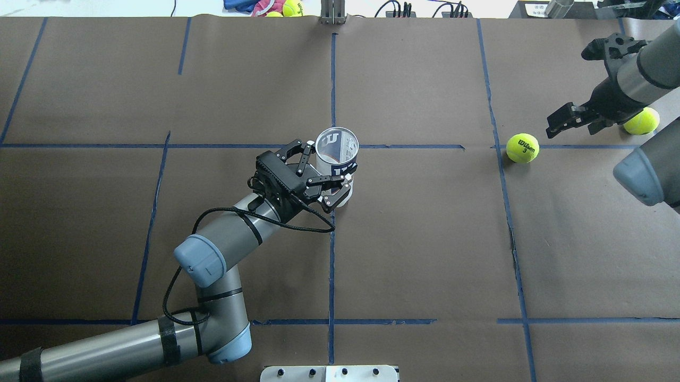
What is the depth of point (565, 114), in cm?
65.9
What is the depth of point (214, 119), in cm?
92.5
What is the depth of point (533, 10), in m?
1.091
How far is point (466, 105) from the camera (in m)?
0.941
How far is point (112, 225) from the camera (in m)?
0.821
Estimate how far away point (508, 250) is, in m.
0.813
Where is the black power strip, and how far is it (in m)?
(391, 9), 1.143 m
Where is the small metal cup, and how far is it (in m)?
(554, 7), 1.074 m
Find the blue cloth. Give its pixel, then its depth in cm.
(247, 6), 117.3 cm
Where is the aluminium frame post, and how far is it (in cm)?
(332, 11), 99.1 cm
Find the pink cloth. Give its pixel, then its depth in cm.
(260, 6), 116.7 cm
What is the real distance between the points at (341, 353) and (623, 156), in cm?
80.7
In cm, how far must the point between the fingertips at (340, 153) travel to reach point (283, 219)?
17.6
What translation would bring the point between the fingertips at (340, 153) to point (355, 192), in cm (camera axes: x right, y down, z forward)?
3.4, 7.5, 16.5
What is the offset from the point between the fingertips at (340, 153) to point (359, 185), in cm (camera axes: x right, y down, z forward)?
4.5, 5.8, 17.1
